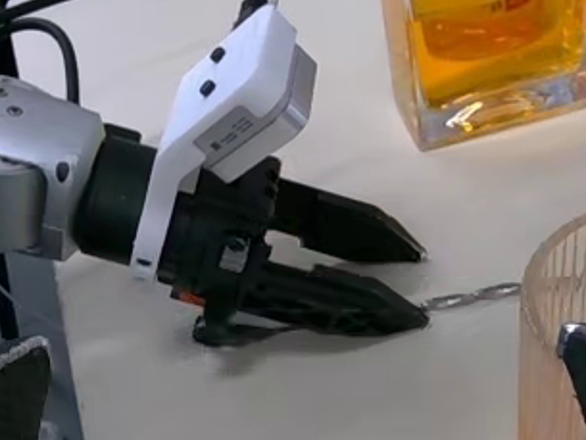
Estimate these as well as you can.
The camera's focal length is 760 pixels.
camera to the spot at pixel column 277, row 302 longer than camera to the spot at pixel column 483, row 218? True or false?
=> False
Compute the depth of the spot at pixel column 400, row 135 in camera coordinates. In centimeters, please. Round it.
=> About 40 cm.
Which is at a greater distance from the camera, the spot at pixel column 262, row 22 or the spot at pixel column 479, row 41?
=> The spot at pixel column 479, row 41 sits farther back.
